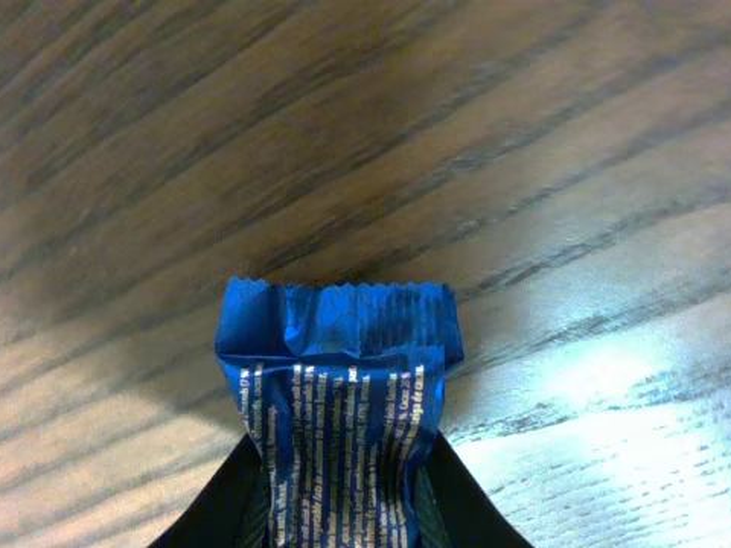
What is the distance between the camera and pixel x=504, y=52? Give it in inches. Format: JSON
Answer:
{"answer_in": 2.8}
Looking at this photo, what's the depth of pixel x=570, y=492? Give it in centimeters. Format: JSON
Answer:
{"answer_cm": 10.3}
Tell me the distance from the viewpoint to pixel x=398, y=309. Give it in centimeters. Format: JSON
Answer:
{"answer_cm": 7.3}
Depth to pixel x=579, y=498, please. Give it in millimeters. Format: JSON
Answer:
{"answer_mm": 104}
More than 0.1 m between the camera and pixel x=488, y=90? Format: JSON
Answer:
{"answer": false}
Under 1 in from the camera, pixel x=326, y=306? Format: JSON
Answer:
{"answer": false}
